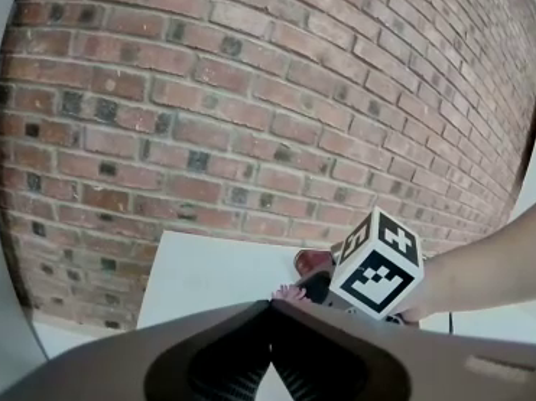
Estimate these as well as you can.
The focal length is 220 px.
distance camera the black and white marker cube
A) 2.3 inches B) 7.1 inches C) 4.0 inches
B) 7.1 inches
